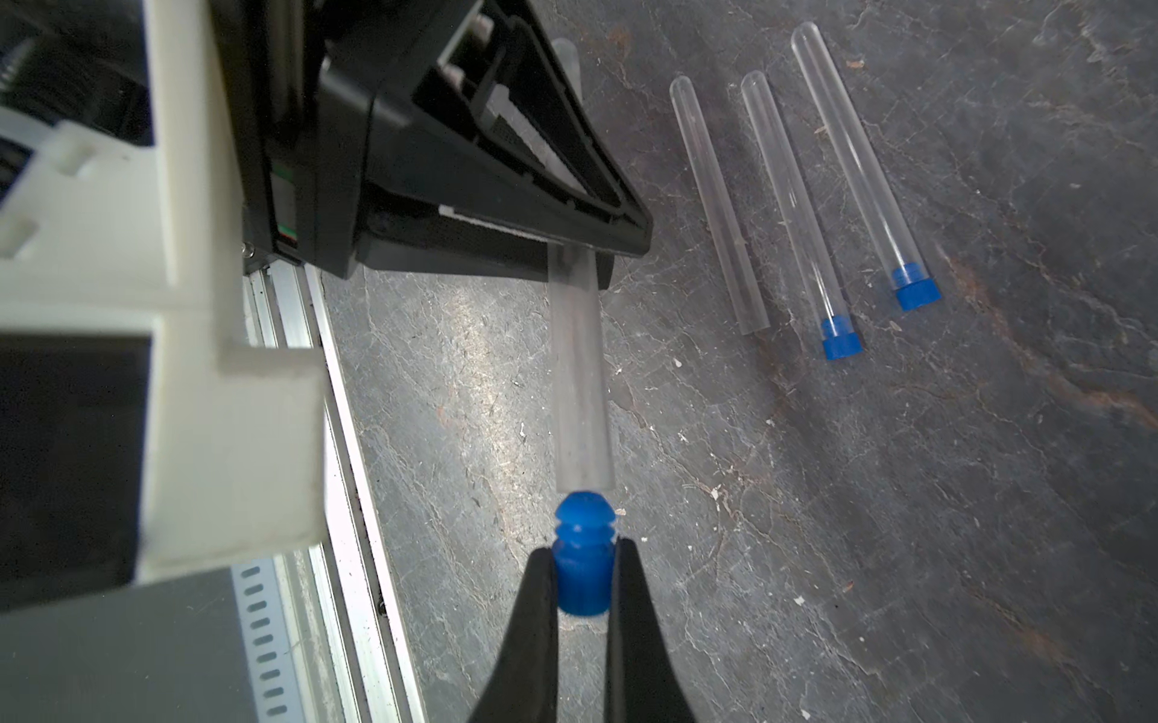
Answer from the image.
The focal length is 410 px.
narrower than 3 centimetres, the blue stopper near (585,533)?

Yep

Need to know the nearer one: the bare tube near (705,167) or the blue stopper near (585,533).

Weighing the bare tube near (705,167) against the blue stopper near (585,533) for camera distance, the nearer is the blue stopper.

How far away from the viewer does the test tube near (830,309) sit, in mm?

From where the picture was taken, the test tube near (830,309) is about 215 millimetres away.

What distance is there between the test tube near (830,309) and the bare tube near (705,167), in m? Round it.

In the real scene, the test tube near (830,309) and the bare tube near (705,167) are separated by 0.10 metres, point to point.

